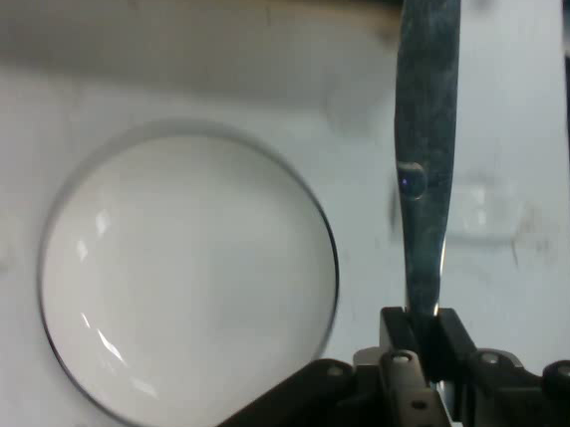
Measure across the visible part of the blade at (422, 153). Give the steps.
Actual size ≈ 1.6 cm
Edges: (396, 153), (453, 155)
Apparent size = √((453 − 396)² + (155 − 153)²) = 57 px
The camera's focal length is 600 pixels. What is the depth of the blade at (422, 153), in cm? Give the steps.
Depth = focal length × actual size / apparent size = 600 × 1.6 / 57 = 16.8 cm
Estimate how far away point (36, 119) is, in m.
0.388
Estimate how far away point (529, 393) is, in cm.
11.5
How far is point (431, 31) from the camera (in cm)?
15.8
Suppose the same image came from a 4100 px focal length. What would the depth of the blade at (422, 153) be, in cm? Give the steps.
Depth = focal length × actual size / apparent size = 4100 × 1.6 / 57 = 115.1 cm
